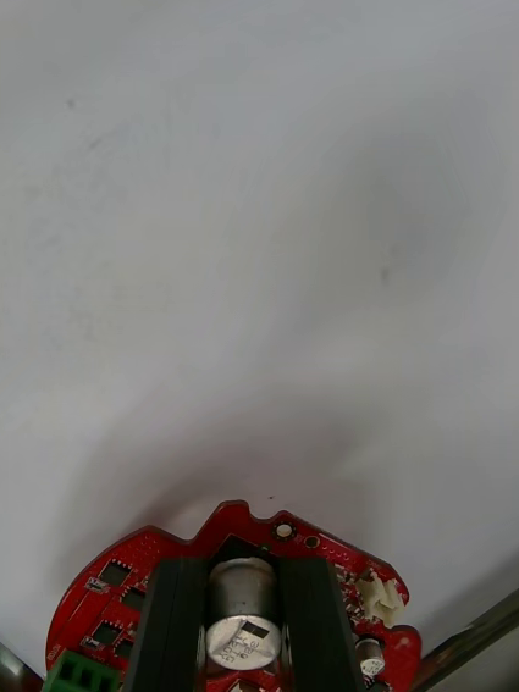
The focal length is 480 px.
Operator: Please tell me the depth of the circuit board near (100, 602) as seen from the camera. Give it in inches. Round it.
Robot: approx. 4 inches
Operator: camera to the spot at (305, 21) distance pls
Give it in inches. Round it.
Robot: approx. 4 inches
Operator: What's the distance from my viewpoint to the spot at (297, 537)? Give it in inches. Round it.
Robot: approx. 4 inches
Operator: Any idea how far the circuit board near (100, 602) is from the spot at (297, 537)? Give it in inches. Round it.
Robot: approx. 2 inches
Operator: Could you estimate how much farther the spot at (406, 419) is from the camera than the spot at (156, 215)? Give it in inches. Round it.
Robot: approx. 1 inch
